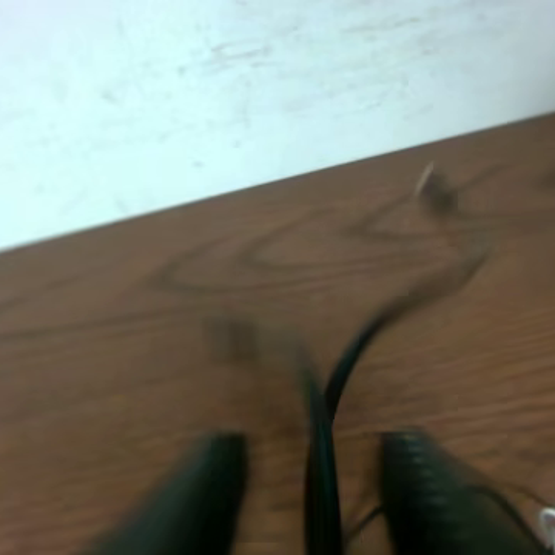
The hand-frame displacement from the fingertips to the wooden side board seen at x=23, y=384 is 9.7 inches left, 7.7 inches down and 10.6 inches forward.
